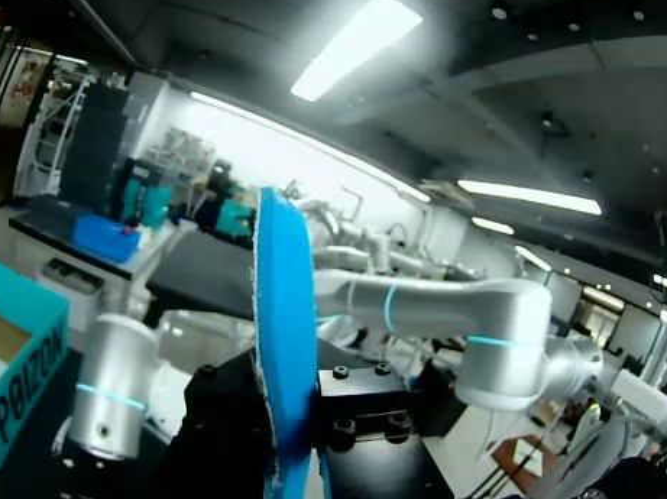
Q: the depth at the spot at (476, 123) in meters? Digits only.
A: 3.16
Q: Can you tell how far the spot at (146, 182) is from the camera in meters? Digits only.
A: 1.67
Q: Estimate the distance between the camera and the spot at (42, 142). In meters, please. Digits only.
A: 2.66
